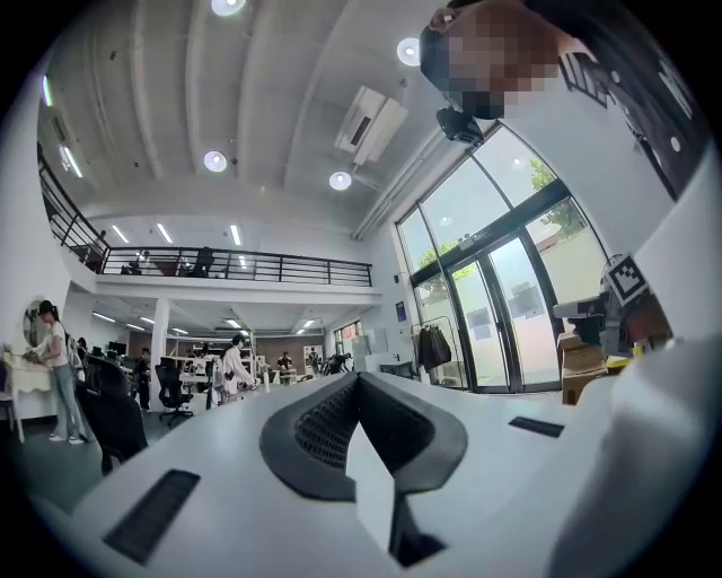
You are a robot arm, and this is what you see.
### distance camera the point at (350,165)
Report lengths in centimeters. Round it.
421

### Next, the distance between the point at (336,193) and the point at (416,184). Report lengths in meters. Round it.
2.66

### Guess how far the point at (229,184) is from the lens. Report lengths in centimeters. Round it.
406

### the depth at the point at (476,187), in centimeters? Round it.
260

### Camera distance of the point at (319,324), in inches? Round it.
247

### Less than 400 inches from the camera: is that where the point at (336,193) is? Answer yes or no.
yes

